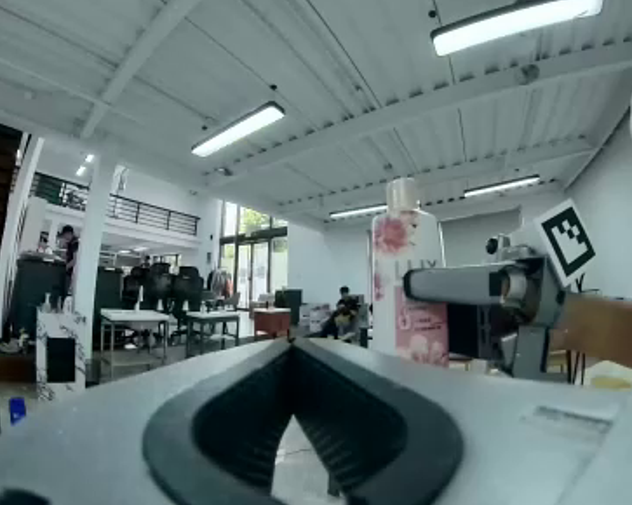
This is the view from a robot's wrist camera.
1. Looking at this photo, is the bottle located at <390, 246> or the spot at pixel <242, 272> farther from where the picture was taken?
Farther: the spot at pixel <242, 272>
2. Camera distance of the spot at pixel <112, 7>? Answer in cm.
I'd estimate 96.3 cm.
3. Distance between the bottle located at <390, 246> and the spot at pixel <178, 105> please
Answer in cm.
About 274.9 cm.
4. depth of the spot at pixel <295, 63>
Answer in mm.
The spot at pixel <295, 63> sits about 1766 mm away.
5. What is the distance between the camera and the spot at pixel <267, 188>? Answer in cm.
Roughly 444.9 cm.
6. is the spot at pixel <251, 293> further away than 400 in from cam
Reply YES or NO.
NO.
